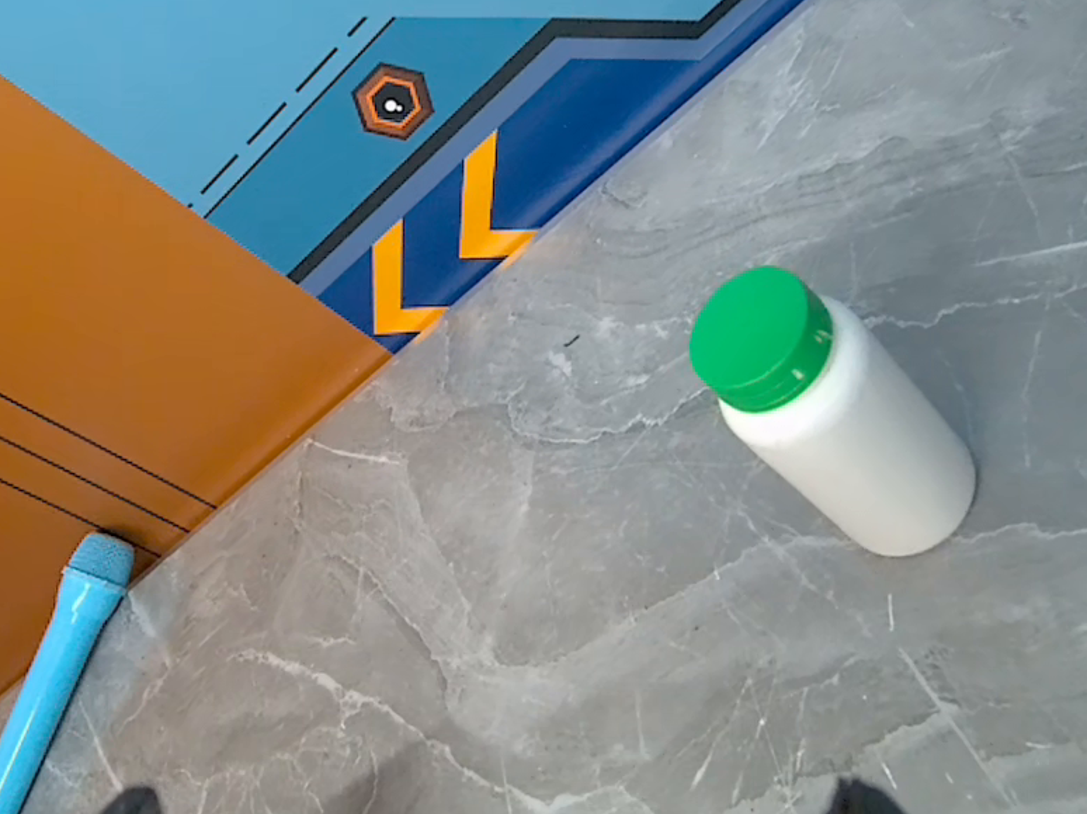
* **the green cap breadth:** 1.5 inches
